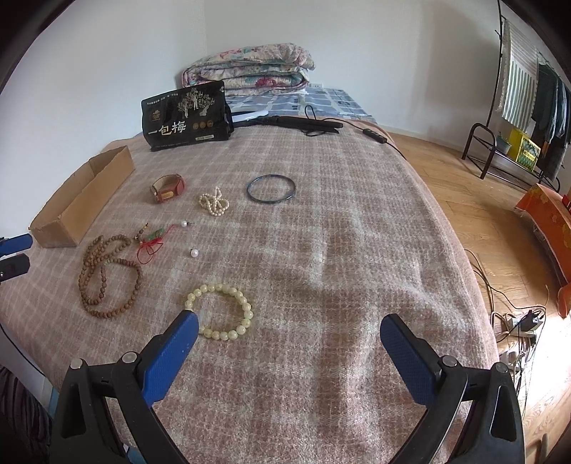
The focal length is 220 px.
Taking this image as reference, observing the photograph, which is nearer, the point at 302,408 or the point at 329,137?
the point at 302,408

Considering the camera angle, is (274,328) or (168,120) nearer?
(274,328)

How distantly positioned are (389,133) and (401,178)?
153.6cm

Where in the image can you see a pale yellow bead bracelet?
(221, 310)

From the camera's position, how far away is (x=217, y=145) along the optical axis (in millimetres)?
437

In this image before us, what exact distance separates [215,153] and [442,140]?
200.2cm

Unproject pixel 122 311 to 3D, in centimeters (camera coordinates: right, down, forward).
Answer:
(-17.2, 6.6, 17.6)

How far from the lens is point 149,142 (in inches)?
17.54

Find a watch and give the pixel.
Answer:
(167, 188)

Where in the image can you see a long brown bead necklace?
(107, 275)

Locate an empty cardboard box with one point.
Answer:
(81,200)

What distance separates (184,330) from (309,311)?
11.6 centimetres

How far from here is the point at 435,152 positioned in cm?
129.6

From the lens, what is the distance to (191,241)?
24.2cm

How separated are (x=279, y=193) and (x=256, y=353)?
209 millimetres

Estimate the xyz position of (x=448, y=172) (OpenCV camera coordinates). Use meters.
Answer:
(1.041, -0.492, 1.081)

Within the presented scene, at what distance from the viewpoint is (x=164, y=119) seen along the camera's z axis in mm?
413

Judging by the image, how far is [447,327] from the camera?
15.3 centimetres

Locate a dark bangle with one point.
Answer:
(271, 188)

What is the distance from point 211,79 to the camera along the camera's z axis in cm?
90.9

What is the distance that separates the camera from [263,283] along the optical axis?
203 mm

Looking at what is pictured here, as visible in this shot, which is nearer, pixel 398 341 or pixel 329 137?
pixel 398 341

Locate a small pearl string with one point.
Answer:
(213, 203)
